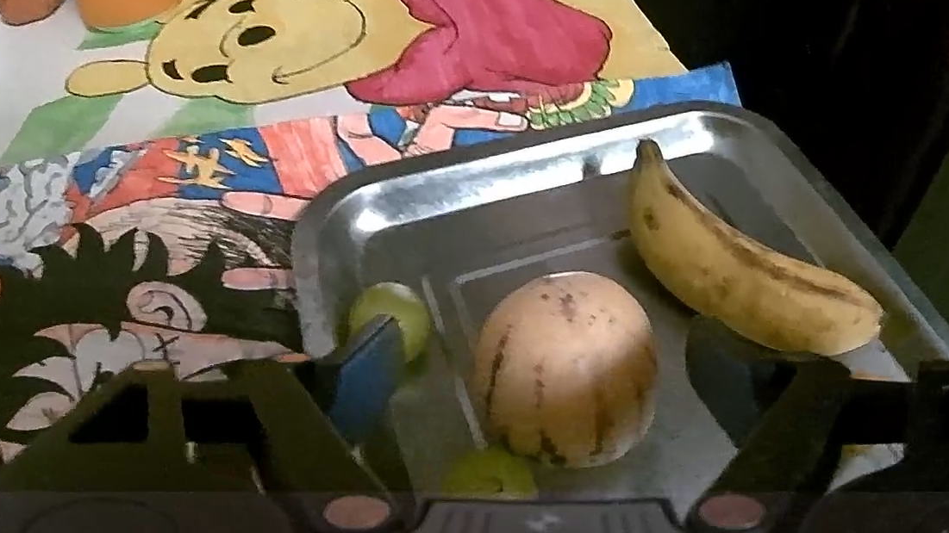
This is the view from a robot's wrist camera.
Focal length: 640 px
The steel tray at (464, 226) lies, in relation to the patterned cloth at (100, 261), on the right side of it in the image.
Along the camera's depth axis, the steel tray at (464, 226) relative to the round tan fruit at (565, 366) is farther.
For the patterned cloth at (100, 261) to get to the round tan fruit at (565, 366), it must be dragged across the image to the right.
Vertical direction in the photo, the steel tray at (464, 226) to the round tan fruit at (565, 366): down.
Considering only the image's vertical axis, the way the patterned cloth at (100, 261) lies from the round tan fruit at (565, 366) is up.
